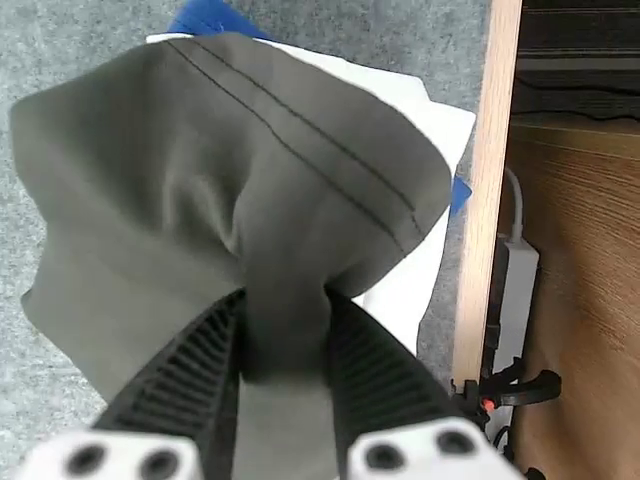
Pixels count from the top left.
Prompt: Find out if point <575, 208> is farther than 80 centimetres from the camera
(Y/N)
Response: N

